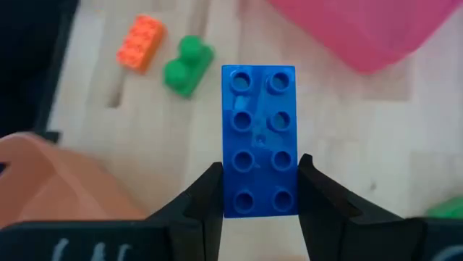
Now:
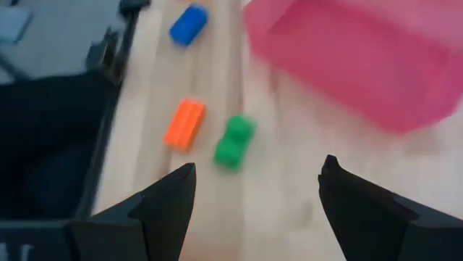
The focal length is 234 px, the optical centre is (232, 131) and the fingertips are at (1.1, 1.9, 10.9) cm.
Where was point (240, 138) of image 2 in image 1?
[192, 60]
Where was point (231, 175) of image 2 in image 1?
[181, 102]
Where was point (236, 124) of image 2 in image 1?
[190, 44]
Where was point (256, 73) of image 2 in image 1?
out of view
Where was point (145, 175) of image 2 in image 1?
[98, 98]
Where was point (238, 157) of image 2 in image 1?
[188, 81]
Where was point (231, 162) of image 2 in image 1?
[179, 85]
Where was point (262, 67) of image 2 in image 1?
out of view
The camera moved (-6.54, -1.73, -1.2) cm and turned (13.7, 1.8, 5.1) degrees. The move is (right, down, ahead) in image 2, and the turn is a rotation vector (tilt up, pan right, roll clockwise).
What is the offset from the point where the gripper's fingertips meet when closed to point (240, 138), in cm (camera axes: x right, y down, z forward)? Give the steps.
Match in image 1: (192, 60)
Lens distortion: small
Corrected for the turn = (192, 60) rotated by (-13.7, -1.8, -5.1) degrees = (183, 122)
Shift in x = 183 - 240 = -57 px
Pixels from centre = 183 - 232 = -49 px
Depth = (focal length * move right - pixels from centre * move ahead) / shift = (234 * (-6.54) - (-49) * (-1.2)) / (-57) = (-1530.36 - 58.8) / (-57) = -1589.16 / (-57) = 27.9 cm
Right of the camera = (x - centre x) * depth / focal length = (240 - 232) * 27.9 / 234 = 1.0 cm
Down from the camera = (y - centre y) * depth / focal length = (138 - 131) * 27.9 / 234 = 0.8 cm
From the fingertips = (right, down, depth) - fingertips = (1.0, 0.8, 27.9) - (1.1, 1.9, 10.9) = (-0.1, -1.1, 17.0) cm
Between the fingers? no
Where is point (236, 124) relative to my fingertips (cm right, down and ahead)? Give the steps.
Match in image 1: (190, 44)
Lens distortion: small
Corrected for the turn = (190, 44) rotated by (-13.7, -1.8, -5.1) degrees = (180, 107)
Shift in x = 180 - 236 = -56 px
Pixels from centre = 180 - 232 = -52 px
Depth = (focal length * move right - pixels from centre * move ahead) / shift = (234 * (-6.54) - (-52) * (-1.2)) / (-56) = (-1530.36 - 62.4) / (-56) = -1592.76 / (-56) = 28.4 cm
Right of the camera = (x - centre x) * depth / focal length = (236 - 232) * 28.4 / 234 = 0.5 cm
Down from the camera = (y - centre y) * depth / focal length = (124 - 131) * 28.4 / 234 = -0.8 cm
From the fingertips = (right, down, depth) - fingertips = (0.5, -0.8, 28.4) - (1.1, 1.9, 10.9) = (-0.6, -2.7, 17.5) cm
Between the fingers? no
